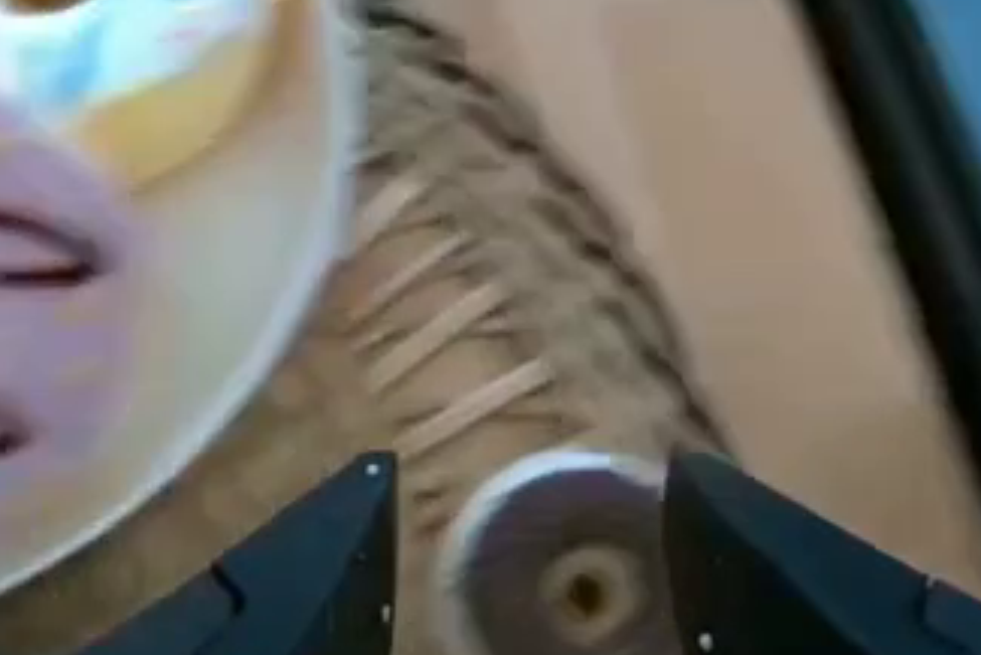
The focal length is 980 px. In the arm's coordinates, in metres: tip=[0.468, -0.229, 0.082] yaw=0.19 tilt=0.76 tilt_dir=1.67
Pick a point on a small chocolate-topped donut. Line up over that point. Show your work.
Small chocolate-topped donut: at (565, 599)
Spot straight below the gripper: (459, 579)
Error right in the image ≈ 0.018 m
Error up in the image ≈ -0.003 m
Image right, in the arm's axes = (cos(yaw), sin(yaw)) = (cos(0.19), sin(0.19)) = (0.982, 0.189)
Image up, in the arm's axes = (-sin(yaw), cos(yaw)) = (-0.189, 0.982)
Move = error right * image right + error up * image up = 0.018 * (0.982, 0.189) + (-0.003) * (-0.189, 0.982) = (0.018, 0.000) m
New position = tip + move = (0.468, -0.229) + (0.018, 0.000) = (0.486, -0.229) m
Distance to move = sqrt(0.018^2 + 0.000^2) = 0.018 m
Lined up to begin with (within 0.02 m)? 0.018 < 0.02, so yes
